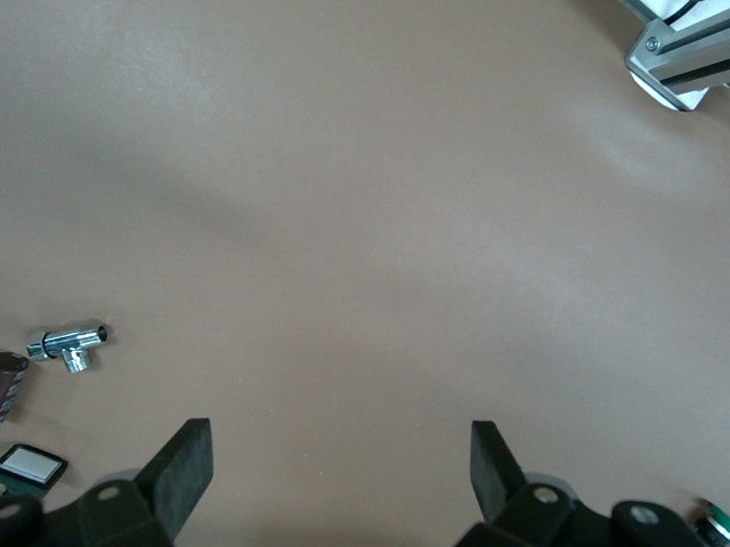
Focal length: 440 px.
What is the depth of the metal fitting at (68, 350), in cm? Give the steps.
Real span ≈ 3.8 cm
Edges: (65, 330), (72, 372)
Span in the image = √((72 − 65)² + (372 − 330)²) = 43 px
Distance from the camera = focal length × real span ÷ span in the image = 440 × 3.8 ÷ 43 = 38.9 cm
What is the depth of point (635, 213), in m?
0.423
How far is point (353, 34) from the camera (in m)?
0.367
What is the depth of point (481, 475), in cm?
13.4
